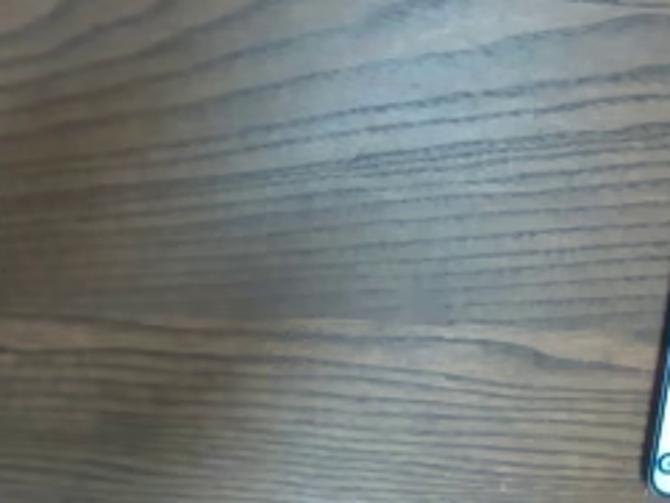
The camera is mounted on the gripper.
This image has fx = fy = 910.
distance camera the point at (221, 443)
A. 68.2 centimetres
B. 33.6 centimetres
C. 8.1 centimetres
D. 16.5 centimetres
B. 33.6 centimetres
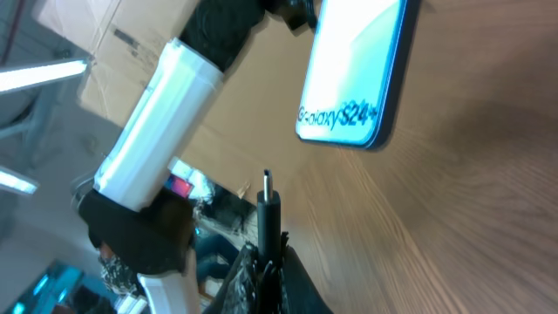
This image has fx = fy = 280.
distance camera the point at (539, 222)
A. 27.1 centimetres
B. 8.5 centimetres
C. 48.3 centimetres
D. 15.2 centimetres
A. 27.1 centimetres
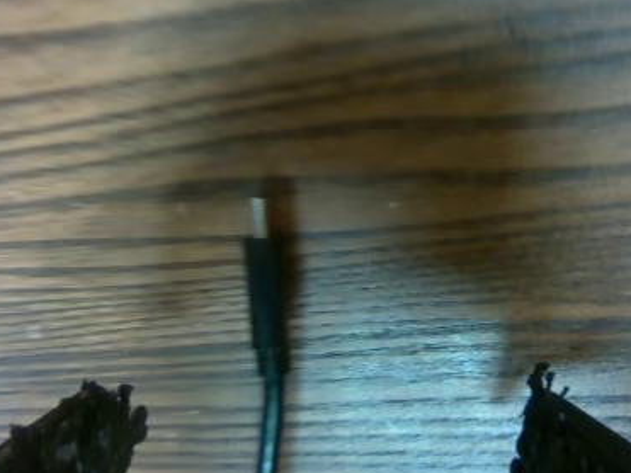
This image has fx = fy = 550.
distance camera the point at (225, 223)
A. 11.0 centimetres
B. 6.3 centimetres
A. 11.0 centimetres
